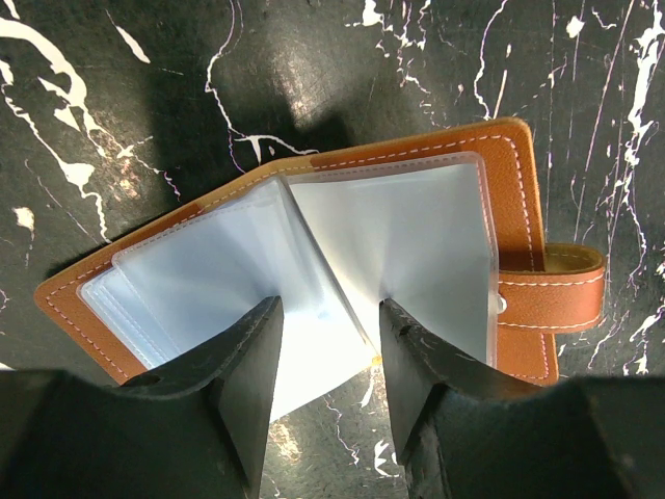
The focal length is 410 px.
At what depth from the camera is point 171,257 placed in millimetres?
127

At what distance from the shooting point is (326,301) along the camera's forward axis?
15.3 cm

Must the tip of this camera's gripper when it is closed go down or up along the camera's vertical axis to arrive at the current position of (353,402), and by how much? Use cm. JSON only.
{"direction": "down", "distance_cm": 5.4}

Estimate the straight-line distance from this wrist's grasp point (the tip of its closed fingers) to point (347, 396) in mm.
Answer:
68

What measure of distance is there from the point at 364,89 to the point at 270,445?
0.165 m

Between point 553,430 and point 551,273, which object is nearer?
point 553,430

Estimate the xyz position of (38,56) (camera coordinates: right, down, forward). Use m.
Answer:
(-0.075, -0.050, 0.102)

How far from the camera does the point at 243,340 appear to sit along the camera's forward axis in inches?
3.80

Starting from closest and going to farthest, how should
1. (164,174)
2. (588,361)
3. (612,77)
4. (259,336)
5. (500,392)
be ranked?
(500,392), (259,336), (164,174), (612,77), (588,361)

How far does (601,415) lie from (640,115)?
0.607ft

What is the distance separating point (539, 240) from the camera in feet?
0.349

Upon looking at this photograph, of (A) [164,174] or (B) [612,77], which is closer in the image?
(A) [164,174]

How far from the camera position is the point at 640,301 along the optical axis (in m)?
0.229

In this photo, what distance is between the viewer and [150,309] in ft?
0.426

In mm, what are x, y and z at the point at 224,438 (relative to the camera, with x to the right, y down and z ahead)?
(-18, 31, 68)

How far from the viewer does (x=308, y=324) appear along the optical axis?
0.506ft

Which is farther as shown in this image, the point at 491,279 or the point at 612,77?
the point at 612,77

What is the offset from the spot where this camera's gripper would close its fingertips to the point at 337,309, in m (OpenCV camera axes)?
(0.003, 0.002, 0.006)

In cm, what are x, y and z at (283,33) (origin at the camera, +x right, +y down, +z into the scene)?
(-1.5, -6.3, 11.5)

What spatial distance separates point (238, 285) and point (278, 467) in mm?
118

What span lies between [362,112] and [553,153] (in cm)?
8.5

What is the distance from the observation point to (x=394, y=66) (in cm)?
12.8

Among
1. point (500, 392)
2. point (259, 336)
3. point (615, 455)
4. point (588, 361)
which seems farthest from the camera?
point (588, 361)

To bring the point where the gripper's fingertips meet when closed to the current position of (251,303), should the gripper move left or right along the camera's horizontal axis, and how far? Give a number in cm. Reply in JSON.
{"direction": "left", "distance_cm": 2.7}

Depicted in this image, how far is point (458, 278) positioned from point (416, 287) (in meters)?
0.015

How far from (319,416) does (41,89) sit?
6.56 inches

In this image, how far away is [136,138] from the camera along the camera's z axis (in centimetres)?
11.7
